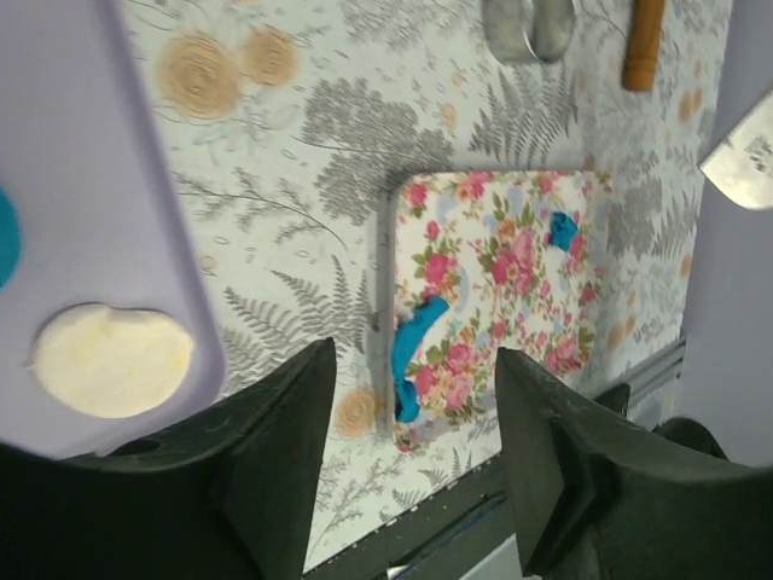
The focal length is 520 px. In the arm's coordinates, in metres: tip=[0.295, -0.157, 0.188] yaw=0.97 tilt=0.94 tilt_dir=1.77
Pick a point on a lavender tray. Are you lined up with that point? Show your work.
Lavender tray: pixel (29, 108)
Going straight down, the gripper lands at: (188, 269)
Error right in the picture ≈ -0.057 m
Error up in the picture ≈ 0.076 m
Picture right, in the arm's axes = (cos(yaw), sin(yaw)) = (cos(0.97), sin(0.97)) = (0.565, 0.825)
Picture up, in the arm's axes = (-sin(yaw), cos(yaw)) = (-0.825, 0.565)
Move = error right * picture right + error up * picture up = -0.057 * (0.565, 0.825) + 0.076 * (-0.825, 0.565) = (-0.095, -0.004) m
Target = tip + move = (0.295, -0.157) + (-0.095, -0.004) = (0.200, -0.161) m
Distance to move = sqrt((-0.095)^2 + (-0.004)^2) = 0.095 m
Lined up (within 0.02 m)? 0.095 >= 0.02, so no
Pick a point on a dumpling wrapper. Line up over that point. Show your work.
Dumpling wrapper: pixel (111, 355)
Going straight down, the gripper lands at: (188, 269)
Error right in the picture ≈ -0.042 m
Error up in the picture ≈ -0.036 m
Picture right, in the arm's axes = (cos(yaw), sin(yaw)) = (cos(0.97), sin(0.97)) = (0.565, 0.825)
Picture up, in the arm's axes = (-sin(yaw), cos(yaw)) = (-0.825, 0.565)
Move = error right * picture right + error up * picture up = -0.042 * (0.565, 0.825) + (-0.036) * (-0.825, 0.565) = (0.006, -0.055) m
Target = tip + move = (0.295, -0.157) + (0.006, -0.055) = (0.301, -0.212) m
Distance to move = sqrt(0.006^2 + (-0.055)^2) = 0.055 m
Lined up already (within 0.02 m)? 0.055 >= 0.02, so no
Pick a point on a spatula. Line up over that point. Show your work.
Spatula: pixel (755, 162)
Going straight down, the gripper lands at: (188, 269)
Error right in the picture ≈ 0.352 m
Error up in the picture ≈ 0.057 m
Picture right, in the arm's axes = (cos(yaw), sin(yaw)) = (cos(0.97), sin(0.97)) = (0.565, 0.825)
Picture up, in the arm's axes = (-sin(yaw), cos(yaw)) = (-0.825, 0.565)
Move = error right * picture right + error up * picture up = 0.352 * (0.565, 0.825) + 0.057 * (-0.825, 0.565) = (0.152, 0.323) m
Target = tip + move = (0.295, -0.157) + (0.152, 0.323) = (0.447, 0.166) m
Distance to move = sqrt(0.152^2 + 0.323^2) = 0.357 m
Lined up already (within 0.02 m)? 0.357 >= 0.02, so no
